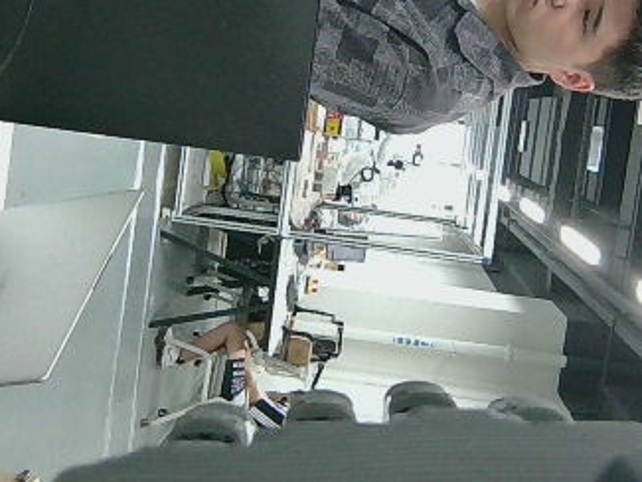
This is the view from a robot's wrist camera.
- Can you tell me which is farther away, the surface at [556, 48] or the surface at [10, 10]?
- the surface at [556, 48]
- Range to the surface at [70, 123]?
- 81.0 cm
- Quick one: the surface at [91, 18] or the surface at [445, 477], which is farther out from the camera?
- the surface at [91, 18]
